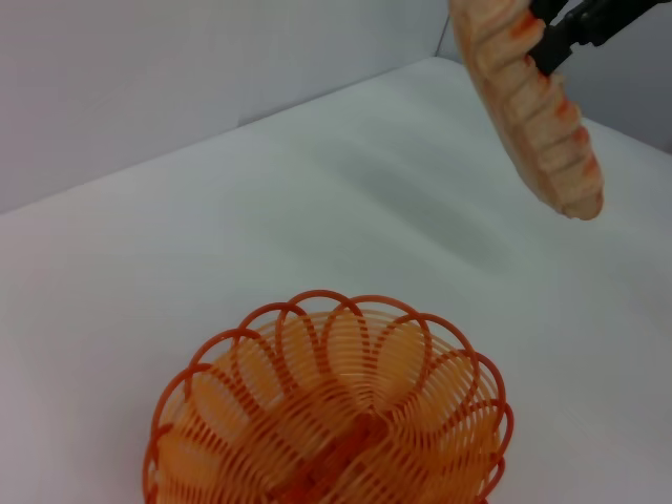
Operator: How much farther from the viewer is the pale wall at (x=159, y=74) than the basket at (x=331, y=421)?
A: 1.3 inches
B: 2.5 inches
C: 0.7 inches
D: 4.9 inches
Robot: D
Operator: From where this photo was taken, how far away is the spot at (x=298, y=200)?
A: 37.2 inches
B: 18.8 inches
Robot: B
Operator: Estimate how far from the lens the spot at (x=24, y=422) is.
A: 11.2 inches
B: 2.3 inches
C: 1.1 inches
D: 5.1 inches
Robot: A
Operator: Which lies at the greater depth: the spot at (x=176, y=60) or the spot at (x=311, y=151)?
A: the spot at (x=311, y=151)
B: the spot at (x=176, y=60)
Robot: A
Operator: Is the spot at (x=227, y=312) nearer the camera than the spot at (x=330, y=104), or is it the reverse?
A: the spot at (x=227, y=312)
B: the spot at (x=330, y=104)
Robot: A
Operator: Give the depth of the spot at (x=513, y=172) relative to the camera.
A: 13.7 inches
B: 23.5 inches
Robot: B
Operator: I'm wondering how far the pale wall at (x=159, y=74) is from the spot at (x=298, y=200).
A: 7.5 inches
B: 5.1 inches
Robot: B
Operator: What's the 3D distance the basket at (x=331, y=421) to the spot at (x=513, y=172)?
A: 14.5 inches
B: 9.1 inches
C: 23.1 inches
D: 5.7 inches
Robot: A
